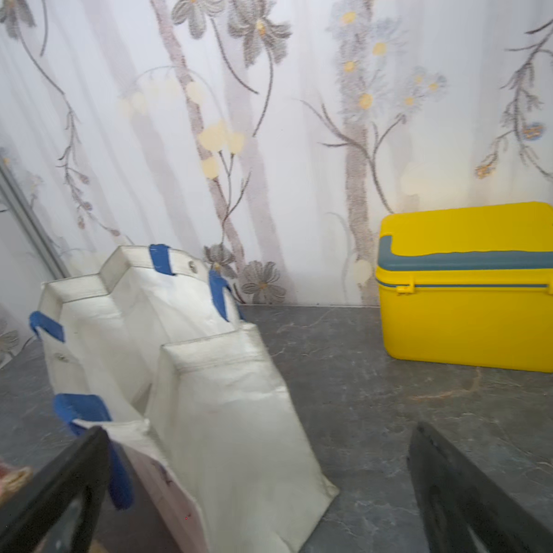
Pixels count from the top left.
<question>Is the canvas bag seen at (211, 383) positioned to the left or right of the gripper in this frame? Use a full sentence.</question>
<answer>Relative to the gripper, the canvas bag seen at (211, 383) is on the left.</answer>
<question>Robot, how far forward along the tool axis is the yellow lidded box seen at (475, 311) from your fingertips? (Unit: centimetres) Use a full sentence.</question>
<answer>Moving straight along its axis, the tool tip reaches the level of the yellow lidded box seen at (475, 311) after 25.4 centimetres.</answer>
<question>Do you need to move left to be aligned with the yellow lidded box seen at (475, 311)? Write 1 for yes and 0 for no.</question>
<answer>0</answer>
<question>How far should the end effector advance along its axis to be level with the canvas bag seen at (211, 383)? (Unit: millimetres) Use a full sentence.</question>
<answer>Measured along the approach axis, the fingertips are short of the canvas bag seen at (211, 383) by 117 millimetres.</answer>
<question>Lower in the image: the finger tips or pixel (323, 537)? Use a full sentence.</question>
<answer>Pixel (323, 537) is lower in the image.</answer>
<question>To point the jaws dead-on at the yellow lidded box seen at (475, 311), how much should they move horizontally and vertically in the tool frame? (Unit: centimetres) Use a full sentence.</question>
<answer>The in-plane displacement from the gripper axis to the yellow lidded box seen at (475, 311) amounts to 26.4 centimetres to the right and 12.3 centimetres down.</answer>
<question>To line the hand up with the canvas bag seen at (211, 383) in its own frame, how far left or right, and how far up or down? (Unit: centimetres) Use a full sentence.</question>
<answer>To line the gripper up with the canvas bag seen at (211, 383) in its own frame, it should move 3.4 centimetres to the left and 9.5 centimetres down.</answer>
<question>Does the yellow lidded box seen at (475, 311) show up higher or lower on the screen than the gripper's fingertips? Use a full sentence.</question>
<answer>In the frame, the yellow lidded box seen at (475, 311) appears higher than the gripper's fingertips.</answer>
